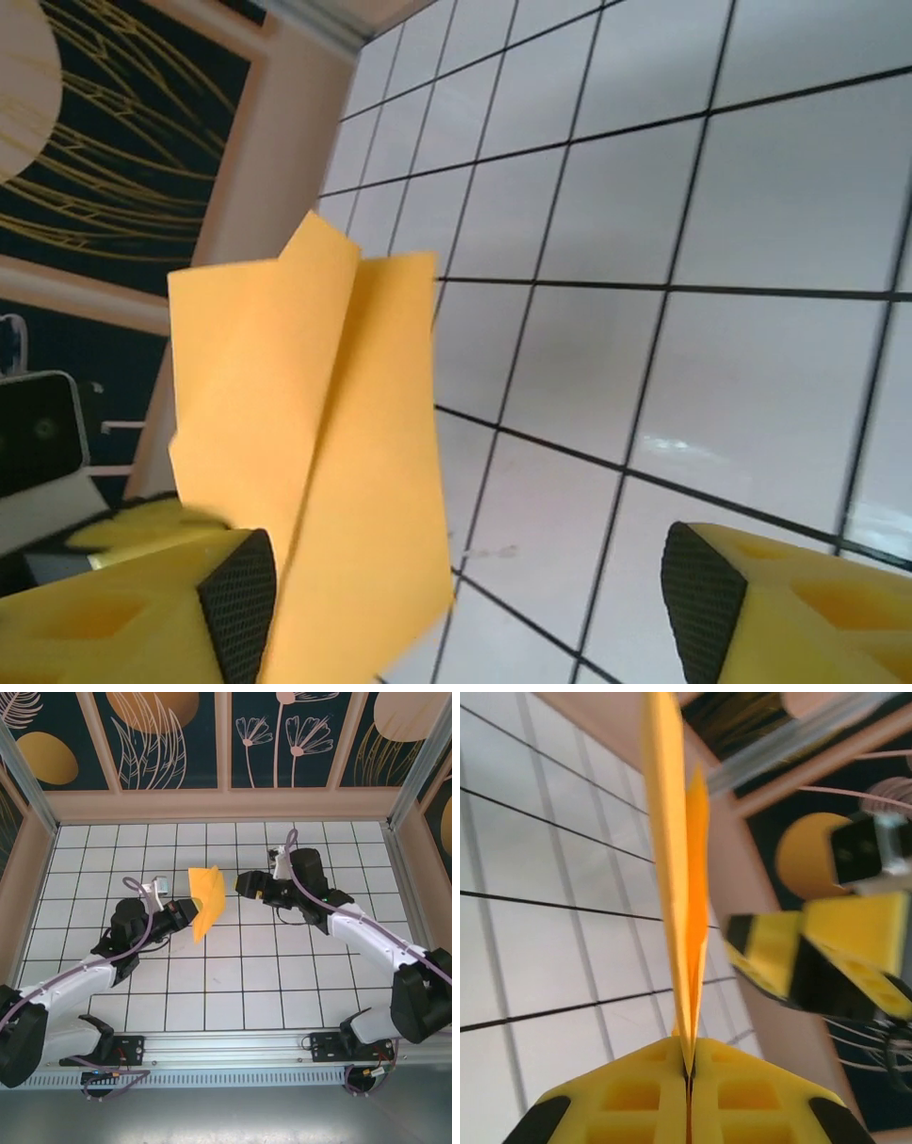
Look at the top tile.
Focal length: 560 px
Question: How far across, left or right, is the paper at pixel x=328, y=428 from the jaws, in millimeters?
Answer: left 37 millimeters

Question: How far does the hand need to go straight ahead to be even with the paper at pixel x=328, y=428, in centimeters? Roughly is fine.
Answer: around 6 centimeters

